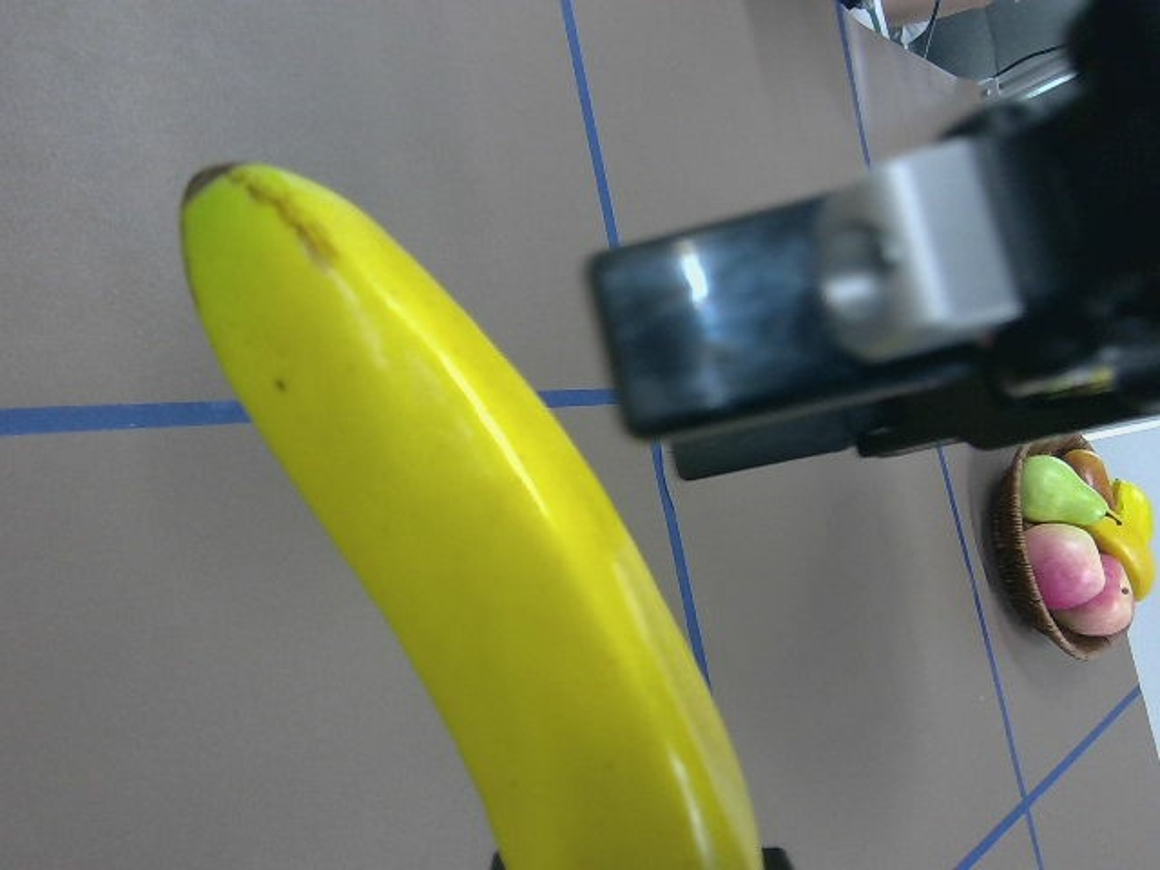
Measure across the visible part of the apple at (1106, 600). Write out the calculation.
Real span: about 8.4 cm
Edge pixels: (1079, 633), (1126, 576)
Span in pixels = sqrt((1126 - 1079)^2 + (633 - 576)^2) = 74 px
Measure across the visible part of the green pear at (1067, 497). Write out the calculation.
Real span: about 6.0 cm
Edge pixels: (1065, 522), (1070, 466)
Span in pixels = sqrt((1070 - 1065)^2 + (522 - 466)^2) = 56 px
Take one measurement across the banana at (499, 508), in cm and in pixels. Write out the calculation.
Real span: about 3.4 cm
Edge pixels: (367, 585), (582, 461)
Span in pixels = sqrt((582 - 367)^2 + (585 - 461)^2) = 248 px
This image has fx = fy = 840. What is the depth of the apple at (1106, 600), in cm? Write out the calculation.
Depth = focal length * real span / span in pixels = 840 * 8.4 / 74 = 95.4 cm
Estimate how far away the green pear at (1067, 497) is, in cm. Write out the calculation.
Depth = focal length * real span / span in pixels = 840 * 6.0 / 56 = 90.0 cm
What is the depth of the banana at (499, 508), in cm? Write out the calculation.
Depth = focal length * real span / span in pixels = 840 * 3.4 / 248 = 11.5 cm
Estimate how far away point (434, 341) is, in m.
0.11
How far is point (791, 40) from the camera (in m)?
0.78
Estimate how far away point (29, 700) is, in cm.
29.1
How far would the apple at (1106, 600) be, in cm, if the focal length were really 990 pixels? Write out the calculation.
Depth = focal length * real span / span in pixels = 990 * 8.4 / 74 = 112.4 cm
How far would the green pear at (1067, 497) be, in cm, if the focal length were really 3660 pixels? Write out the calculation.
Depth = focal length * real span / span in pixels = 3660 * 6.0 / 56 = 392.1 cm
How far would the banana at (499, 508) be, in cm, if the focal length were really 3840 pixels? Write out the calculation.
Depth = focal length * real span / span in pixels = 3840 * 3.4 / 248 = 52.6 cm
